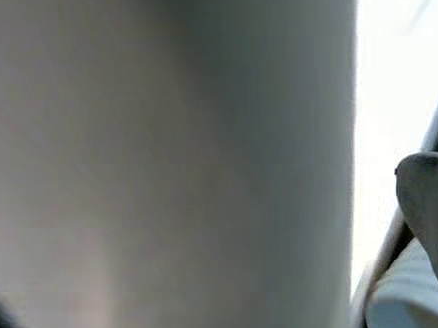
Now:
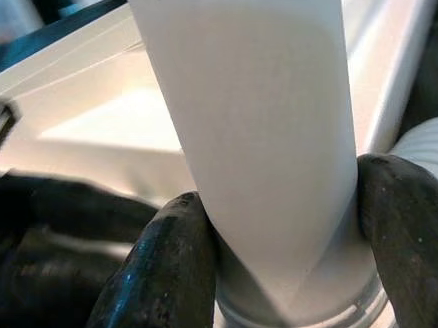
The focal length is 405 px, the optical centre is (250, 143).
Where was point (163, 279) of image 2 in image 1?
on the gripper
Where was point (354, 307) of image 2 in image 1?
out of view
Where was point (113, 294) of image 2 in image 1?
on the gripper
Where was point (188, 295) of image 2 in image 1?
on the gripper
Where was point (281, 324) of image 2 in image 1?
out of view
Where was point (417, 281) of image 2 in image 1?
on the gripper
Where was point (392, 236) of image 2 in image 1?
on the gripper
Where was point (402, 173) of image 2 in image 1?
on the gripper
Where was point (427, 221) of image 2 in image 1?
on the gripper
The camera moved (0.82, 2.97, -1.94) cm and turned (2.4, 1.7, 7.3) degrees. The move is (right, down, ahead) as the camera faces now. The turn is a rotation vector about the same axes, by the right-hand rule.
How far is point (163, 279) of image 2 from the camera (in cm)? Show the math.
Match in image 1: it moves with the camera, so can't triangulate
Depth by eye ≈ 6.5 cm
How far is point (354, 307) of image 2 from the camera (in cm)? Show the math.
Match in image 1: out of view, so can't triangulate
Depth by eye ≈ 8.8 cm
